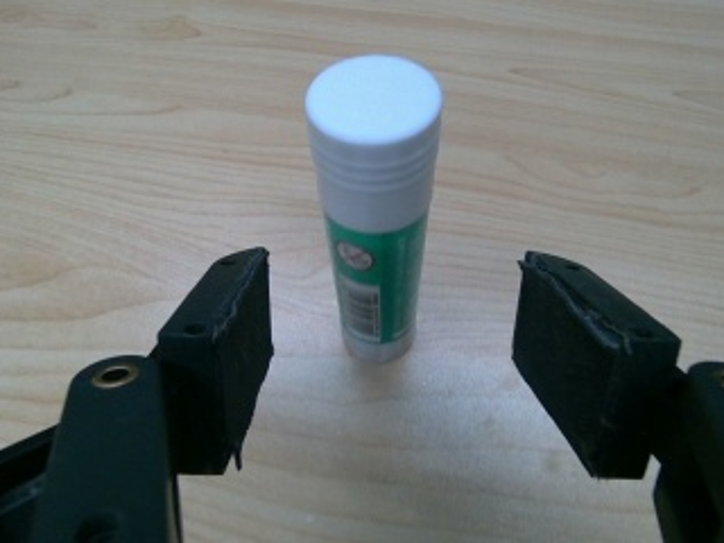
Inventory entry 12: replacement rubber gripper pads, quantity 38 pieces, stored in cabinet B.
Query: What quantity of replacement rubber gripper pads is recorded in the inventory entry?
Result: The recorded quantity is 38 pieces.
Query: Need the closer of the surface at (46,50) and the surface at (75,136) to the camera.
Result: surface at (75,136)
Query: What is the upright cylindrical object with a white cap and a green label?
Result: It appears to be a glue stick.
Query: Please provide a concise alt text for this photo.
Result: A glue stick stands on a wood-grain surface between two black gripper jaws.
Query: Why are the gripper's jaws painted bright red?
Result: They are black, not red.
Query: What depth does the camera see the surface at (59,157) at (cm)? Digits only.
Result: 22.7
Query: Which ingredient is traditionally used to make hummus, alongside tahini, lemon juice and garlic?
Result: Chickpeas.
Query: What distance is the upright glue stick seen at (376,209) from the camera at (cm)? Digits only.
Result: 9.9
